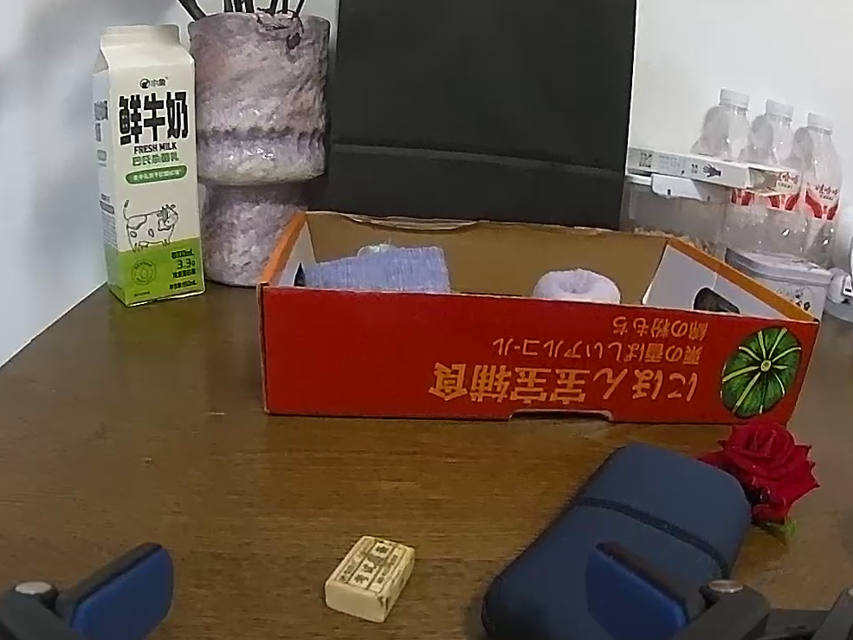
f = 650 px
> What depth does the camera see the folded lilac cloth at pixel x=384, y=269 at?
16.9 inches.
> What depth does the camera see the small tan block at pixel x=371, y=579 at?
8.4 inches.
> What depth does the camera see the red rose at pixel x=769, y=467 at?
10.1 inches.
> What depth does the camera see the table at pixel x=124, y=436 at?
12.5 inches.
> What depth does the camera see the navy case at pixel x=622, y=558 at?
4.9 inches.
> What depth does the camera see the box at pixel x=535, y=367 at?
13.0 inches.
